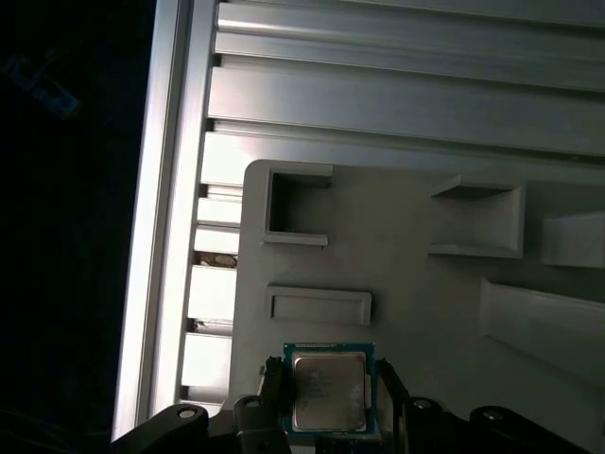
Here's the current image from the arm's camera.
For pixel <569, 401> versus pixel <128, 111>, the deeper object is pixel <128, 111>.
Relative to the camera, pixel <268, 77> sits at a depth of 225 mm.
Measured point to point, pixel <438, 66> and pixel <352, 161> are 79 mm apart.
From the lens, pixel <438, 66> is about 226 mm away.
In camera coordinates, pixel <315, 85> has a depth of 225 mm.
